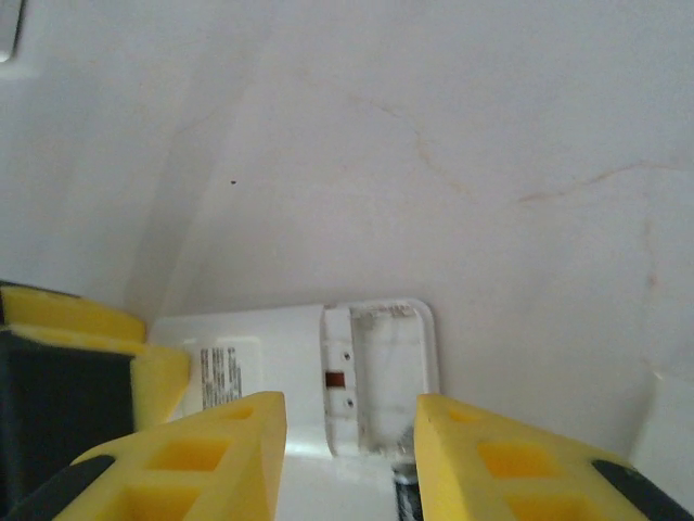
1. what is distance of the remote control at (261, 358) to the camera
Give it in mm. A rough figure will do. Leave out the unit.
159
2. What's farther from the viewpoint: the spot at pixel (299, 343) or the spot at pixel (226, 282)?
spot at pixel (226, 282)
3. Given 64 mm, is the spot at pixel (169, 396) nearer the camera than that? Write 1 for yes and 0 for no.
0
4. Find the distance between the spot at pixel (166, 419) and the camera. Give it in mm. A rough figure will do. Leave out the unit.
153
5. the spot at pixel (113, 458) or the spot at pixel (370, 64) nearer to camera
spot at pixel (113, 458)
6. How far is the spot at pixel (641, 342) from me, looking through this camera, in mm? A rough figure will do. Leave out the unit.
122
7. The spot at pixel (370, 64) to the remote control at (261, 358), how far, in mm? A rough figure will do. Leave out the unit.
123
